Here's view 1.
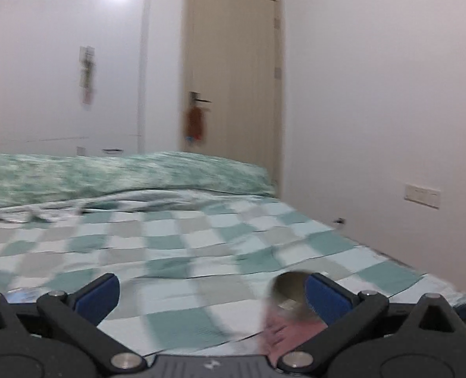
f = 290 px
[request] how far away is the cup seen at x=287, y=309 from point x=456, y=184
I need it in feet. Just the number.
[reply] 4.6
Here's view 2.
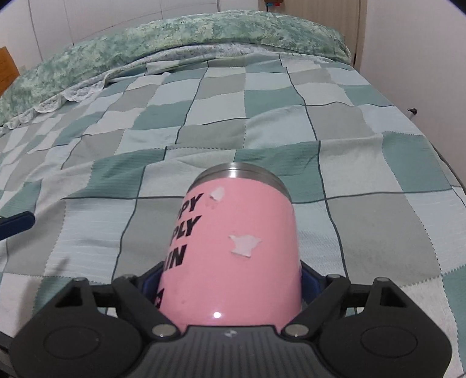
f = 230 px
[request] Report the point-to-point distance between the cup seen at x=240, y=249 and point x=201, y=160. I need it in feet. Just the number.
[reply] 0.6
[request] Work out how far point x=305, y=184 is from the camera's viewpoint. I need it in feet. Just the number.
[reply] 0.8
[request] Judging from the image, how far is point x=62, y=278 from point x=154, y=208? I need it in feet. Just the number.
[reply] 0.4
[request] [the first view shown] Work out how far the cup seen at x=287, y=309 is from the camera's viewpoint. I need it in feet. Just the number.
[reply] 0.9
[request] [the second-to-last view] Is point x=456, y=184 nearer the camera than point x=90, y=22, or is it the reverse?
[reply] point x=456, y=184
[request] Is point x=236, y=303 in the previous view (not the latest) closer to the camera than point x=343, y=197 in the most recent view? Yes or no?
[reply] no
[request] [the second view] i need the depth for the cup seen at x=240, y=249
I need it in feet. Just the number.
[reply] 0.3
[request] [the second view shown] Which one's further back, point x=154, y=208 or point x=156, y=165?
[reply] point x=156, y=165
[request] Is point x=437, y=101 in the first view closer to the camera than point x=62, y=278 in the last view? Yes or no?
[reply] no
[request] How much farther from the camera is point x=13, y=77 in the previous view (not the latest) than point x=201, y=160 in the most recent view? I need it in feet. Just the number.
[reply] 4.5
